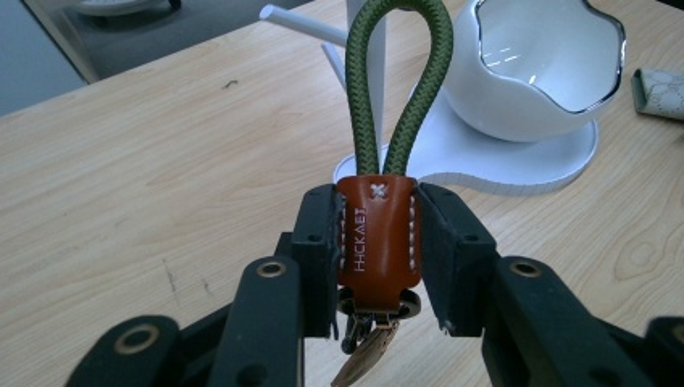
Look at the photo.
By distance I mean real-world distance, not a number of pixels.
How far is it from the spot at (x=615, y=265) over to the spot at (x=89, y=76)? Answer in a sentence.

In the real scene, the spot at (x=615, y=265) and the spot at (x=89, y=76) are separated by 157.8 centimeters, point to point.

Now determine: the spot at (x=449, y=366) or the spot at (x=586, y=50), which is farther from the camera? Answer in a sentence.

Ranking the spot at (x=449, y=366) and the spot at (x=586, y=50) by depth, the farther comes out as the spot at (x=586, y=50).

Let me know whether the spot at (x=615, y=265) is farther from the camera than 10 centimeters. (Y/N)

Y.

Depth estimate for the spot at (x=126, y=42), please. Answer in a sentence.

The camera sees the spot at (x=126, y=42) at a depth of 149.0 centimeters.

Tell me the distance from the viewpoint to the spot at (x=667, y=308). Use a full sentence.

The camera's distance to the spot at (x=667, y=308) comes out to 23.1 centimeters.

Which object, the spot at (x=99, y=24) or the spot at (x=89, y=76), has more distance to the camera? Answer in a sentence.

Of the spot at (x=99, y=24) and the spot at (x=89, y=76), the more distant from the viewpoint is the spot at (x=99, y=24).

